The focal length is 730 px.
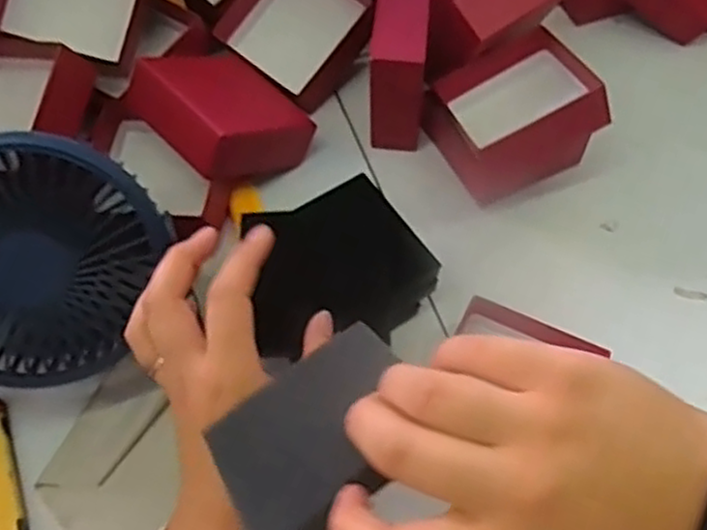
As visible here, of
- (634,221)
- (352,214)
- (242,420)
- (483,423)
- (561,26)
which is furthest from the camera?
(561,26)

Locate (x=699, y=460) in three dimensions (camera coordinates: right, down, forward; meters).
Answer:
(0.113, 0.064, 0.227)

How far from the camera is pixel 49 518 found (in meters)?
0.408

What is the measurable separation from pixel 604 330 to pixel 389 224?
0.508 feet

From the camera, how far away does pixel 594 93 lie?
0.438 meters

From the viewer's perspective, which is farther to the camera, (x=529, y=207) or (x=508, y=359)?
(x=529, y=207)

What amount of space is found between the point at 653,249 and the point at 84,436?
1.238 feet

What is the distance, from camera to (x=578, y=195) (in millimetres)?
504

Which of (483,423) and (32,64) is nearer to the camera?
(483,423)

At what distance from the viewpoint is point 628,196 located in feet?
1.647

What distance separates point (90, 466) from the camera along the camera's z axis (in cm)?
42.1

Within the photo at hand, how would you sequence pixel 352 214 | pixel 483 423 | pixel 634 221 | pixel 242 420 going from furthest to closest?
pixel 634 221, pixel 352 214, pixel 242 420, pixel 483 423

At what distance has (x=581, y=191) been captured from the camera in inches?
19.91

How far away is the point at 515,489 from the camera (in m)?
0.217

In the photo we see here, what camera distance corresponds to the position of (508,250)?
0.481m

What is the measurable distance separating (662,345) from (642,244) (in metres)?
0.075

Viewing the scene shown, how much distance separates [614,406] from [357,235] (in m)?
0.239

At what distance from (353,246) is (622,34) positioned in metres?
0.320

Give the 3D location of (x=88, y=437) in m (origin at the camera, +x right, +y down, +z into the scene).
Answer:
(-0.148, 0.098, 0.429)

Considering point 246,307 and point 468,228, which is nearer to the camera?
point 246,307

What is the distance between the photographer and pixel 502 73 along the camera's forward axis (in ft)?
1.666

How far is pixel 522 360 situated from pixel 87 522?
0.284 m

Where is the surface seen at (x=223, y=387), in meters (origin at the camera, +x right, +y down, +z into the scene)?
(-0.056, 0.054, 0.327)
